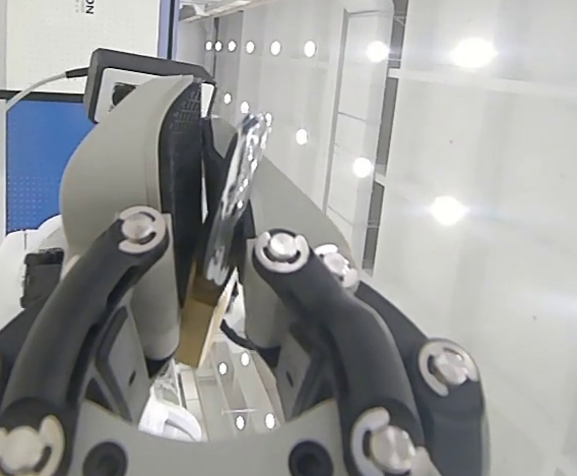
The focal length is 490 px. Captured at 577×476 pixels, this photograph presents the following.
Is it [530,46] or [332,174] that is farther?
[332,174]

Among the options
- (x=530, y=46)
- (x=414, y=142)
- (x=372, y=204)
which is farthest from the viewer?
(x=372, y=204)

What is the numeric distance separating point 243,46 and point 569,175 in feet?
21.963

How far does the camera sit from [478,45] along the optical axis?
7.840 meters

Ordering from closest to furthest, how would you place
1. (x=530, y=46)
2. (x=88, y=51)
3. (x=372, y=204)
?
(x=88, y=51)
(x=530, y=46)
(x=372, y=204)

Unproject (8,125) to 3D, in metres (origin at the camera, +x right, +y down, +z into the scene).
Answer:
(-1.801, -0.688, 2.858)

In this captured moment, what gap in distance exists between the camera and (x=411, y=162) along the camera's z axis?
363.08 inches

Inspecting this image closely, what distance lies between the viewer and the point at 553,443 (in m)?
7.954

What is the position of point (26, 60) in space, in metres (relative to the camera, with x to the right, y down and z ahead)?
(-1.634, -1.077, 2.713)

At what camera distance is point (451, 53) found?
325.40 inches

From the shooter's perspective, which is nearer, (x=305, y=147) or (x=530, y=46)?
(x=530, y=46)

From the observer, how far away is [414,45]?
881.6 centimetres

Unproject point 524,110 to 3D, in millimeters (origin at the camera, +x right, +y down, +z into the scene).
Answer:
(3523, -1885, 7435)

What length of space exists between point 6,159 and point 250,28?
330.67 inches

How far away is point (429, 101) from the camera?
8.766 m

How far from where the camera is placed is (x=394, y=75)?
9276 millimetres

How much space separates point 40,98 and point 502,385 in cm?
797.6

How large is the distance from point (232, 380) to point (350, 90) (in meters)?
6.123

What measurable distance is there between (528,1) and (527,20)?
284 millimetres

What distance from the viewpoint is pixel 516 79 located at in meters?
7.449

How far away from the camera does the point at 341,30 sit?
947.2 centimetres

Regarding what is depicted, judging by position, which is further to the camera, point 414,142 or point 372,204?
point 372,204

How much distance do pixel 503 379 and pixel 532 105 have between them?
4.195 metres
